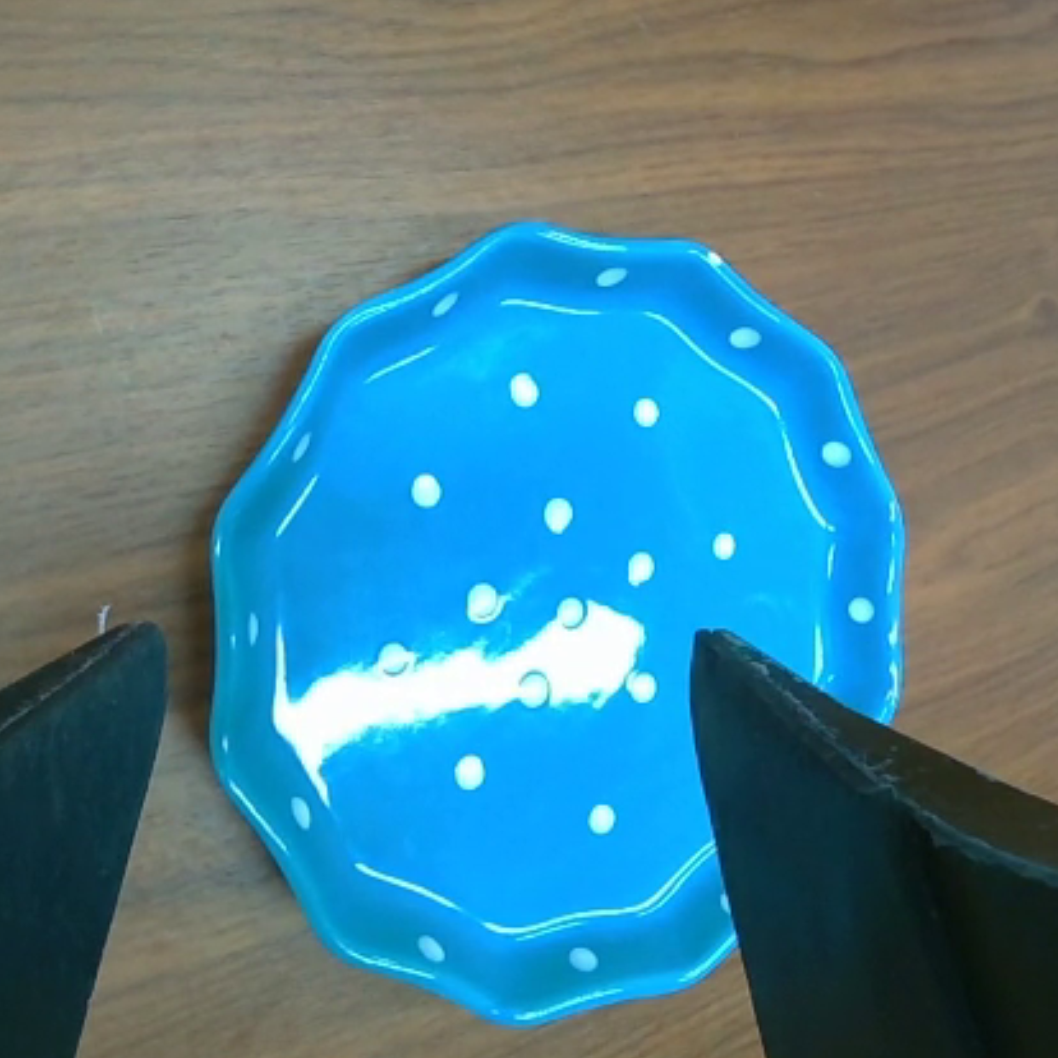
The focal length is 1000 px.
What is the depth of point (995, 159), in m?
0.34
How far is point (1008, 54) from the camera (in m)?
0.34
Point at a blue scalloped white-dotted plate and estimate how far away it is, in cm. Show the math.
Position in the image: (571, 453)
Endpoints: (325, 939), (763, 301)
Span in pixels = √((763 - 325)² + (939 - 301)²) = 774 px
Real span ≈ 19.0 cm
Distance = focal length · real span / span in pixels = 1000 · 19.0 / 774 = 24.5 cm
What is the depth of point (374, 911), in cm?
23.1
